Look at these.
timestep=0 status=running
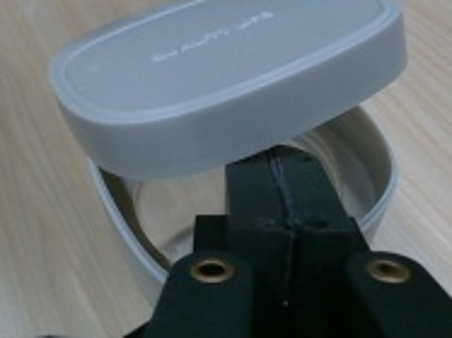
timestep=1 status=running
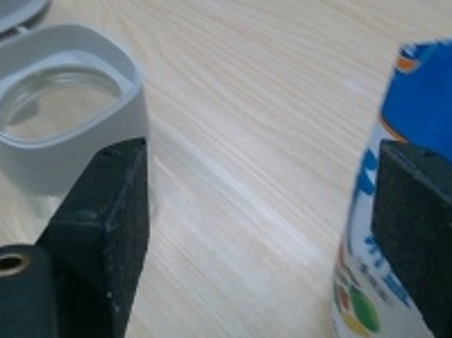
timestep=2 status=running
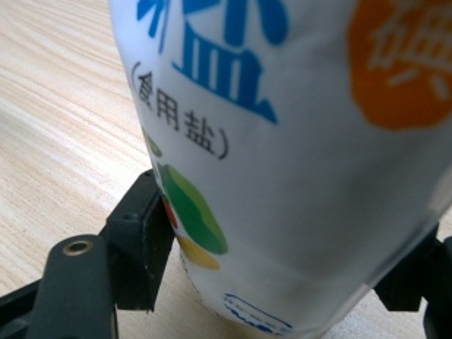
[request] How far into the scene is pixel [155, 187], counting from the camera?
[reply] 8.5 centimeters from the camera.
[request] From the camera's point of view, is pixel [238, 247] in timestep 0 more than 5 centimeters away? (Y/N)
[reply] Y
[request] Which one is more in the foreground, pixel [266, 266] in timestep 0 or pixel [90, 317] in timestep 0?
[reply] Going with pixel [266, 266] in timestep 0.
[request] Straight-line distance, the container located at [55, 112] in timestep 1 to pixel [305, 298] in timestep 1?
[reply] Roughly 17.1 centimeters.
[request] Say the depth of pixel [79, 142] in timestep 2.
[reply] It's 16.0 centimeters away.
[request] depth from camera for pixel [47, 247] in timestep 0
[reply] I'd estimate 23.7 centimeters.
